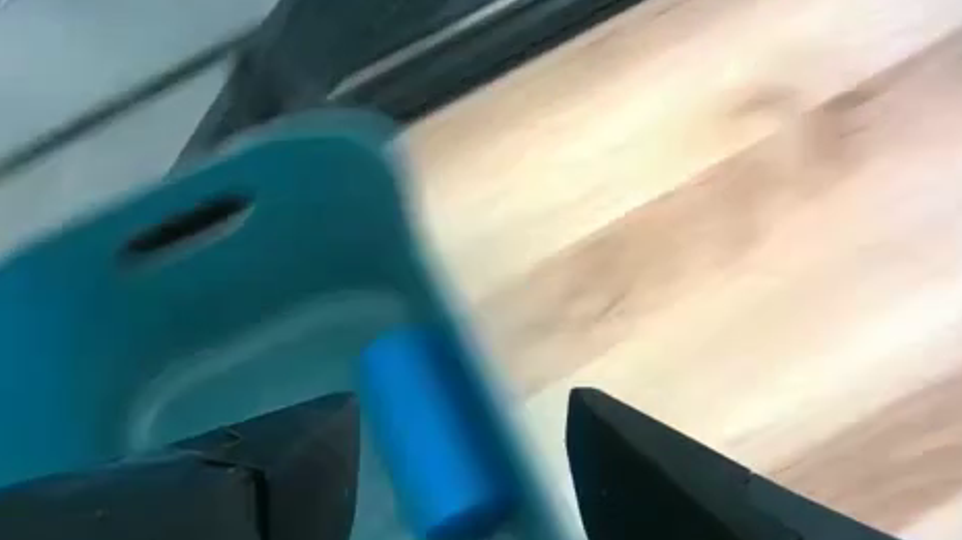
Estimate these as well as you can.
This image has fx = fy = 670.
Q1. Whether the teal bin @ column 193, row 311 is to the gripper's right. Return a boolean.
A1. false

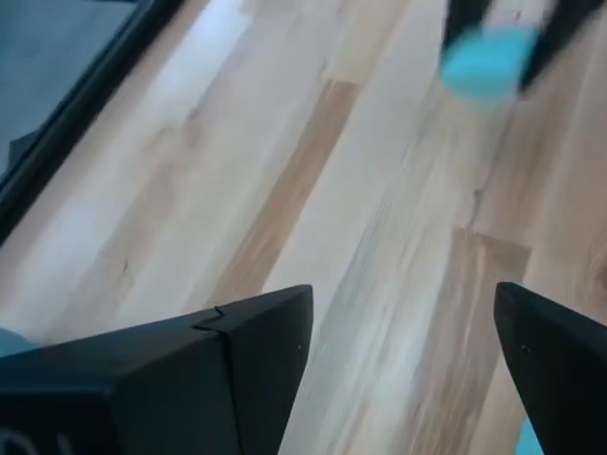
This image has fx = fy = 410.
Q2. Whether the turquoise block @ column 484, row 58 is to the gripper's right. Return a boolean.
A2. true

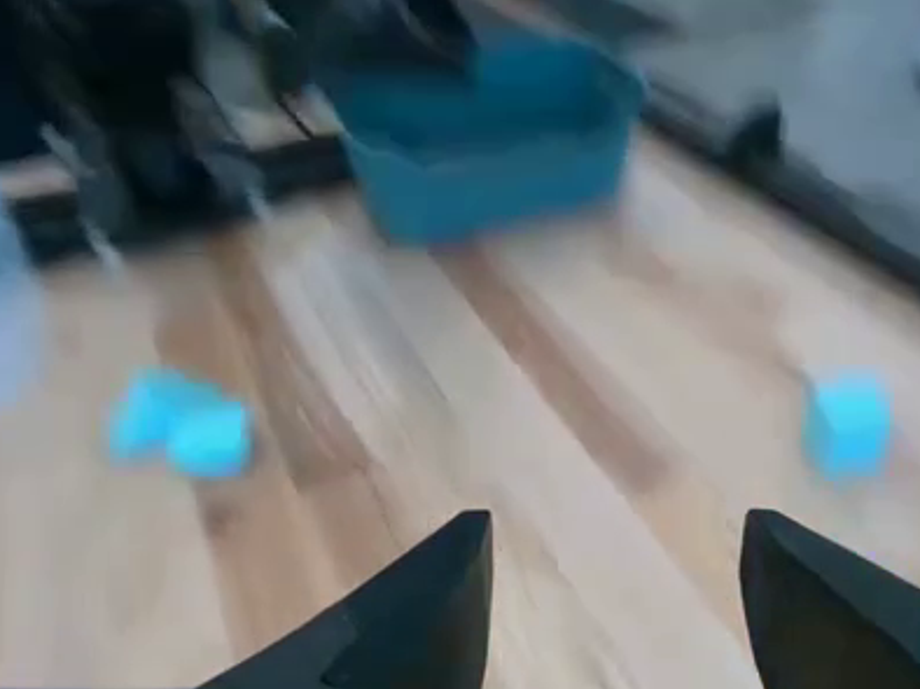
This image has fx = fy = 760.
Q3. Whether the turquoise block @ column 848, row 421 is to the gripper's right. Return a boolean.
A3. true

